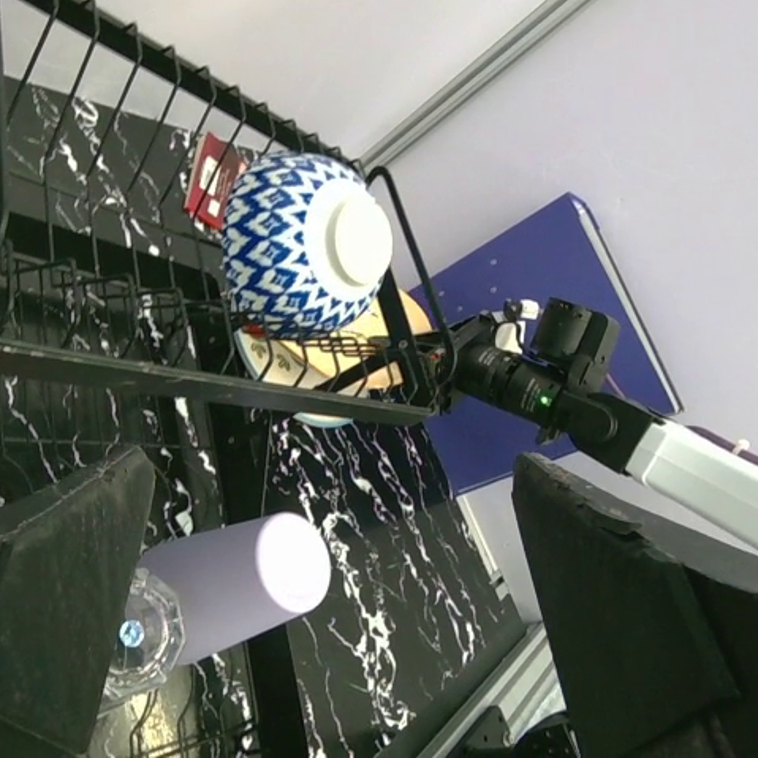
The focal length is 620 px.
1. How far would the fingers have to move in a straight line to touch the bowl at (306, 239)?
8.2 inches.
